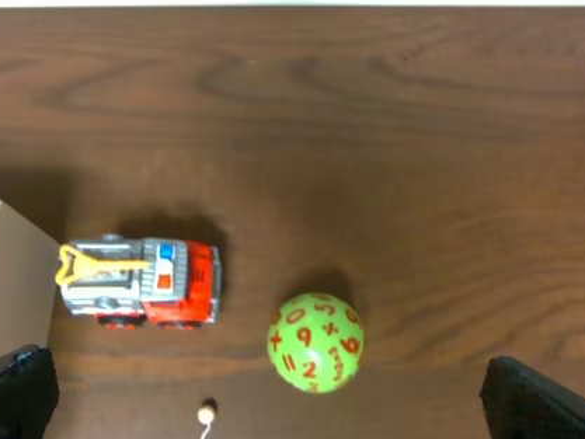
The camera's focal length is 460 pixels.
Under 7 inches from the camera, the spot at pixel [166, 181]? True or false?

False

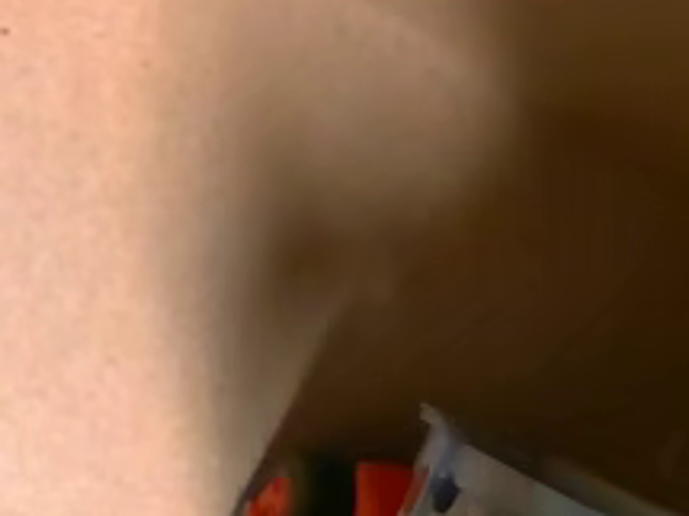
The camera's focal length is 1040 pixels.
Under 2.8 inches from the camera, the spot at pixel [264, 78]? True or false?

False

